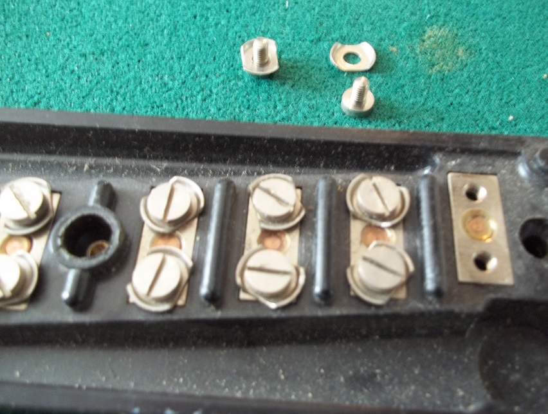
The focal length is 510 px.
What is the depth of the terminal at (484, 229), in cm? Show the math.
Opposite edges: (474, 174), (486, 284)
Physical size ≈ 2.2 cm
Size in pixels = √((486 − 474)² + (284 − 174)²) = 111 px
Depth = focal length × physical size ÷ size in pixels = 510 × 2.2 ÷ 111 = 10.1 cm
